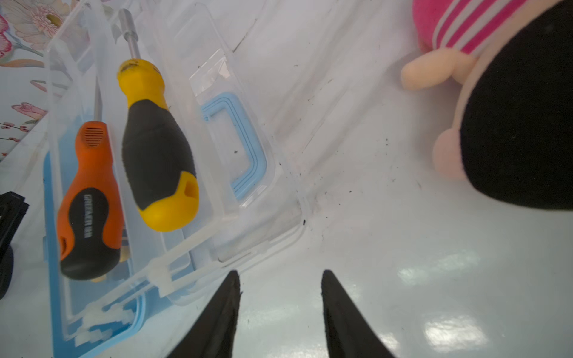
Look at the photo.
If y grows downward from the top of the photo, does the yellow screwdriver located at (156, 149) have a bigger y than the orange screwdriver located at (90, 217)? -> no
If the picture loses rows of pixels from its bottom, does the yellow screwdriver located at (156, 149) outlast the orange screwdriver located at (90, 217)? -> yes
